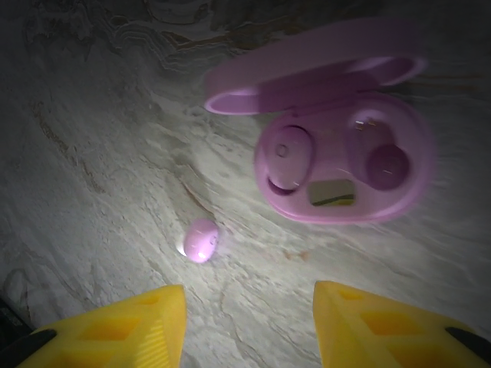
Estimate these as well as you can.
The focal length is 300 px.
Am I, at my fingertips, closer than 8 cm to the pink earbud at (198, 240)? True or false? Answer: true
